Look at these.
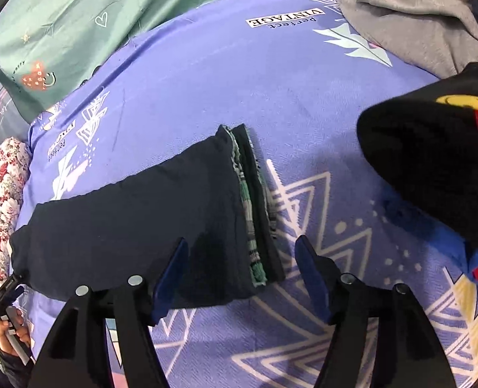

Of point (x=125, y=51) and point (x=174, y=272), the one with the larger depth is point (x=125, y=51).
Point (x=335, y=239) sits twelve centimetres from the camera.
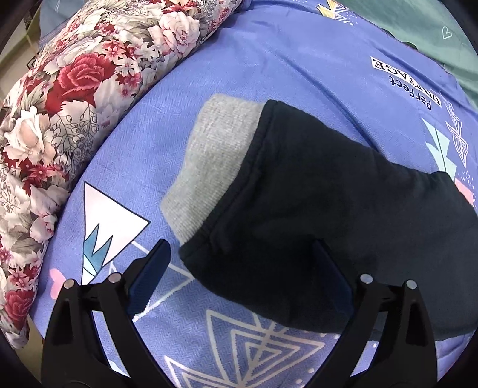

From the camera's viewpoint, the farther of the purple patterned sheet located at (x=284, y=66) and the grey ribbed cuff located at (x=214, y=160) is the purple patterned sheet.
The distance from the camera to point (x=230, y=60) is twenty-one centimetres.
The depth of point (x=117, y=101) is fifteen centimetres.
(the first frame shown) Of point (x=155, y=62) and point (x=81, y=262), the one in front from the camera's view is point (x=81, y=262).
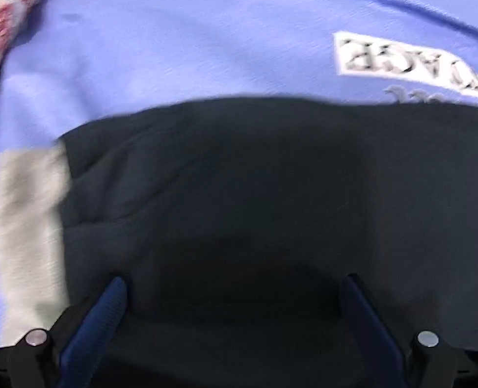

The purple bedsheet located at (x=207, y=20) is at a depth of eighteen centimetres.
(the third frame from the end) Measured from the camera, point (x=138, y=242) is sixteen centimetres away.
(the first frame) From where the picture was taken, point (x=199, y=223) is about fourteen centimetres away.
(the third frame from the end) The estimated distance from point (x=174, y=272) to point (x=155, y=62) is forty-one centimetres.
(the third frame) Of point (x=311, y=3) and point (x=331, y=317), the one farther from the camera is point (x=311, y=3).
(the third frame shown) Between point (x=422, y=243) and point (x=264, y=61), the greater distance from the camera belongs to point (x=264, y=61).
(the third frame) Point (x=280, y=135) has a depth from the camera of twelve centimetres.
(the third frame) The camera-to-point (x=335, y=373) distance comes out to ten centimetres.
